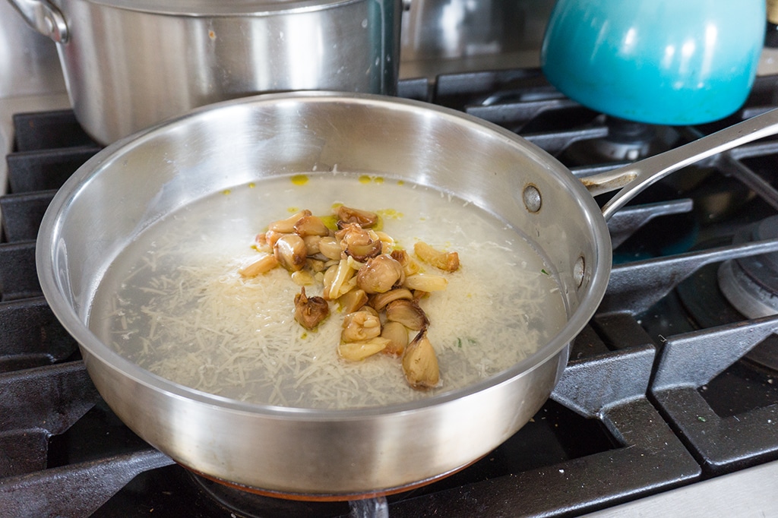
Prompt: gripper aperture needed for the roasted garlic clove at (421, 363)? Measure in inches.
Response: 0.6in

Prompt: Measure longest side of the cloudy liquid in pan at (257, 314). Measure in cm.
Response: 24.4cm

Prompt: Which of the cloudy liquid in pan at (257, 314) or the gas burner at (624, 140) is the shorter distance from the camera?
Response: the cloudy liquid in pan

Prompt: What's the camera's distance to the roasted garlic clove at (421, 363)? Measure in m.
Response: 0.509m

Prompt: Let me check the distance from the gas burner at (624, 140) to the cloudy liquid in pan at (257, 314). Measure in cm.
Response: 30.2cm

